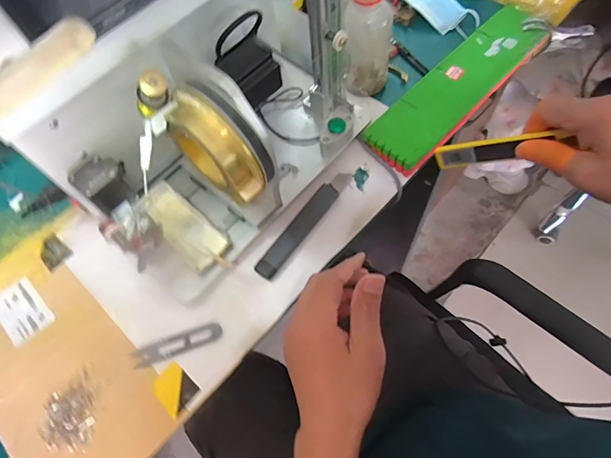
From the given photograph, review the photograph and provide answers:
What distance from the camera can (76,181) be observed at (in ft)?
1.373

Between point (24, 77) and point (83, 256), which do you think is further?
point (83, 256)

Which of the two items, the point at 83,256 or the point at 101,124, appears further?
the point at 83,256

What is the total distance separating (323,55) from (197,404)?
1.344 ft

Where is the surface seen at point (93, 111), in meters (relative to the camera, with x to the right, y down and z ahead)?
(-0.223, -0.123, 0.411)

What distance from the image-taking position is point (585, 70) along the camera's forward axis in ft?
2.691

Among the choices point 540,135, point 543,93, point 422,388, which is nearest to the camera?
point 540,135

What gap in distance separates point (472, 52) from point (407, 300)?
0.389m

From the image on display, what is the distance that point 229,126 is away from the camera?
32.5cm

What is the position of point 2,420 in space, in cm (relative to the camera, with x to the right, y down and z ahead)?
(-31.4, 19.8, 40.9)

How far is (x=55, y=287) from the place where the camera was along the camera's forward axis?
1.577ft

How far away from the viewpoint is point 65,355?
44.1cm

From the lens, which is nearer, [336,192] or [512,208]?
[336,192]

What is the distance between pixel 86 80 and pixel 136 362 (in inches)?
11.61

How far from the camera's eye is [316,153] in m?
0.522

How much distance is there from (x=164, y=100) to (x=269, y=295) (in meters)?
0.234

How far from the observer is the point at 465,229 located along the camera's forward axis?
126.1 centimetres

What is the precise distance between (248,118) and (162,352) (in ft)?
0.891

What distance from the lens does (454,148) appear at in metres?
0.417

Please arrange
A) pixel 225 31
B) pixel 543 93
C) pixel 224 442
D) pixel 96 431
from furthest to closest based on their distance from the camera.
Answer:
1. pixel 543 93
2. pixel 224 442
3. pixel 225 31
4. pixel 96 431

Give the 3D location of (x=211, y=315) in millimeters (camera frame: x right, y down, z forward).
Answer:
(-106, 98, 447)

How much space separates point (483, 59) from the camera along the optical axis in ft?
1.857

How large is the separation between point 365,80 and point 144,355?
450 millimetres
